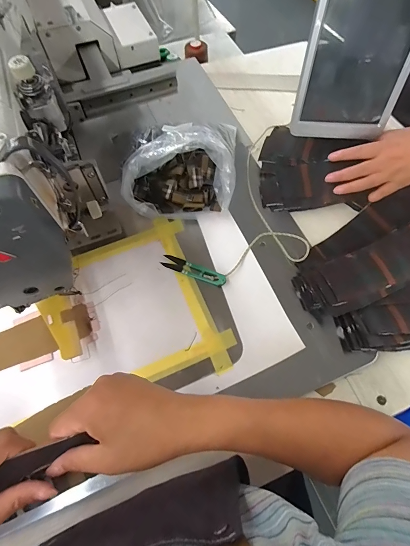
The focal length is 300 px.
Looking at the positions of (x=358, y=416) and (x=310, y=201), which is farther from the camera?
(x=310, y=201)

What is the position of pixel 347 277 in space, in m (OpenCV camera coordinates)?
(0.208, 0.007, 0.444)

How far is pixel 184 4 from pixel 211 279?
859 mm

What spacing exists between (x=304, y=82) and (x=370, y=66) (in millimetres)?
90

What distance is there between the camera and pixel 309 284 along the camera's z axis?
0.438 meters

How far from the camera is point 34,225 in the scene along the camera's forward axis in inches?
9.83

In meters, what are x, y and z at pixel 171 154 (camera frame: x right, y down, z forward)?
(-0.050, -0.174, 0.444)

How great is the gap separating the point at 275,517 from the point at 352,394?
0.749 ft

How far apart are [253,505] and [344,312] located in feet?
0.873

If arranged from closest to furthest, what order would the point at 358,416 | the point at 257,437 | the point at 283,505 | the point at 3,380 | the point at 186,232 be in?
1. the point at 283,505
2. the point at 257,437
3. the point at 358,416
4. the point at 3,380
5. the point at 186,232

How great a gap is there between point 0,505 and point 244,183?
554 mm

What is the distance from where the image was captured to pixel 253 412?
0.271 meters

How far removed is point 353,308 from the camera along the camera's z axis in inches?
16.68

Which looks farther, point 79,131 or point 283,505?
point 79,131

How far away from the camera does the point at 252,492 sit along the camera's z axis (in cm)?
26.0

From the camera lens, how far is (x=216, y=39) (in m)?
1.034

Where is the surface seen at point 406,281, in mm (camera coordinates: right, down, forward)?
(297, 12, 448)

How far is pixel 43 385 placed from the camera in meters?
0.412

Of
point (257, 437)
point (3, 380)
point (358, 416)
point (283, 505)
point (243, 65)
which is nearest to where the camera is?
point (283, 505)

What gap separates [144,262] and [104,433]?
27.6 cm

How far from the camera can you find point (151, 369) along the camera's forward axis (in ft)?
1.325

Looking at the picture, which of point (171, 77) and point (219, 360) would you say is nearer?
point (219, 360)

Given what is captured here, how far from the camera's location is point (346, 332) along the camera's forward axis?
0.420 m
